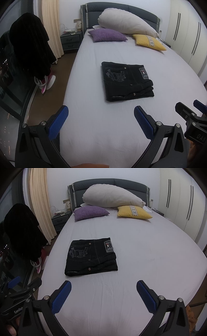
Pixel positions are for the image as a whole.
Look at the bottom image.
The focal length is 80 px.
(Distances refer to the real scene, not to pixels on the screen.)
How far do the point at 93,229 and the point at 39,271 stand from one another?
1.189 m

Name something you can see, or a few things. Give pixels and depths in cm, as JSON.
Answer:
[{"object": "bed", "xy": [142, 252], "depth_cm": 45.9}]

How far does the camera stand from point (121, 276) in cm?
34.9

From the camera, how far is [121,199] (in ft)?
3.420

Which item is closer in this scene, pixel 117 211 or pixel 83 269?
pixel 83 269

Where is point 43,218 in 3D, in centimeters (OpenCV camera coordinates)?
(-120.3, -74.9, 110.0)

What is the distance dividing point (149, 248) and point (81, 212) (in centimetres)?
84.5

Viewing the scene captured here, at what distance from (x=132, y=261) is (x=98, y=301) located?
272 mm

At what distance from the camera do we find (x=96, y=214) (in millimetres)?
886

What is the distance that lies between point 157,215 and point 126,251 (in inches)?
57.27

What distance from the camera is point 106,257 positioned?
40.1cm

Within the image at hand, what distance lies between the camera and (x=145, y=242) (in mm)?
526

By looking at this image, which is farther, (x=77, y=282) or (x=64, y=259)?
(x=64, y=259)

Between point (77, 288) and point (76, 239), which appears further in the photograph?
point (76, 239)

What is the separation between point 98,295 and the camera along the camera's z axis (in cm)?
29.1

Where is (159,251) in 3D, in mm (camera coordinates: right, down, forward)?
(397, -36, 464)

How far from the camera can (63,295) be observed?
0.081 metres

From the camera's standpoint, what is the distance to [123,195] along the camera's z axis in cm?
100.8
